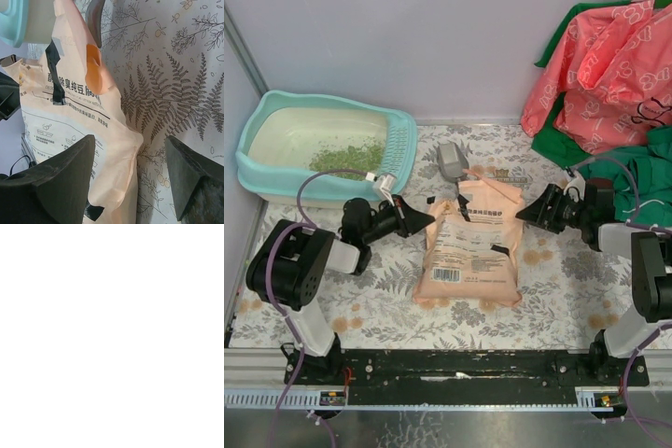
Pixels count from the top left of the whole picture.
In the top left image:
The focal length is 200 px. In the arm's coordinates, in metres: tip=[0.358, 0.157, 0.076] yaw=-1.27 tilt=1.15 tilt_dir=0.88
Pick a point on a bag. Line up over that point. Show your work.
Bag: pixel (67, 117)
Spot straight below the gripper: (188, 132)
Offset right in the picture ≈ -0.124 m
Offset up in the picture ≈ 0.015 m
Picture right, in the arm's axes = (cos(yaw), sin(yaw)) = (cos(-1.27), sin(-1.27)) = (0.296, -0.955)
Picture up, in the arm's axes = (-sin(yaw), cos(yaw)) = (0.955, 0.296)
Move = offset right × picture right + offset up × picture up = -0.124 × (0.296, -0.955) + 0.015 × (0.955, 0.296) = (-0.022, 0.123) m
Goal = tip + move = (0.358, 0.157) + (-0.022, 0.123) = (0.336, 0.280) m
Length of the move = √((-0.022)² + 0.123²) = 0.125 m
Lined up to begin with (within 0.02 m)? 0.125 ≥ 0.02, so no
